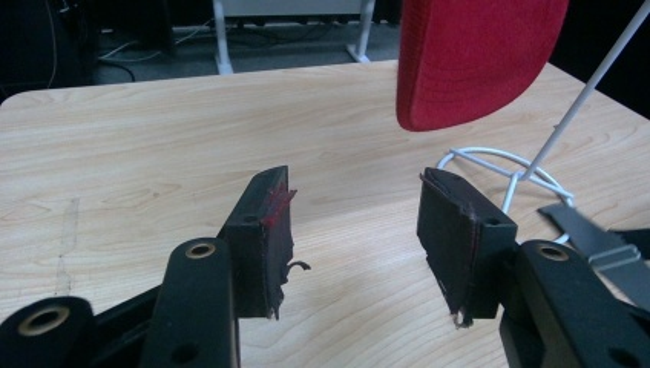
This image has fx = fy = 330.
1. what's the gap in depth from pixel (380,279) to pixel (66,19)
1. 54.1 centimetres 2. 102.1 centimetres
2
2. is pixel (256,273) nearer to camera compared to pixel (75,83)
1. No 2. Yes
2
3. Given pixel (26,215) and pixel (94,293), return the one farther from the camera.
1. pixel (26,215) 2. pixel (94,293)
1
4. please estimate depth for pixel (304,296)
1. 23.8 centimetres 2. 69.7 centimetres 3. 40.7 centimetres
1
